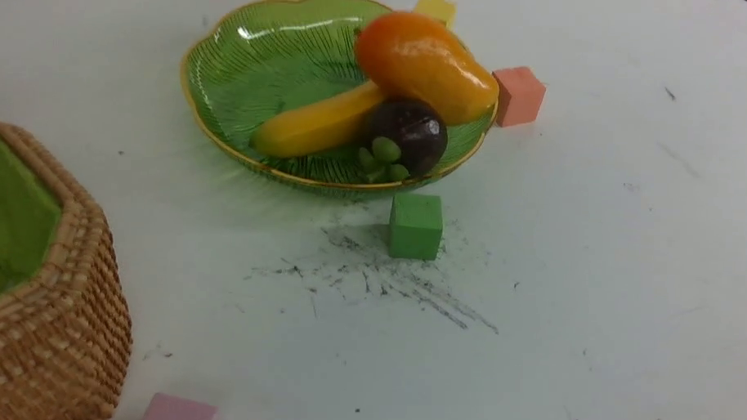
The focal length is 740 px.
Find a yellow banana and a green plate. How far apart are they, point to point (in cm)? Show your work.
Yellow banana: pixel (317, 127), depth ≈ 53.8 cm
Green plate: pixel (270, 64), depth ≈ 62.7 cm
Offset in the image plane ≈ 9.0 cm
Depth offset = 62.7 − 53.8 = 8.9 cm
Total distance = √(offset in the image plane² + depth offset²) = √(9.0² + 8.9²) = 12.7 cm
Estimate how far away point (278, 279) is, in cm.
50.6
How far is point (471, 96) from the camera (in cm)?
55.5
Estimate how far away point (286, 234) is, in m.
0.53
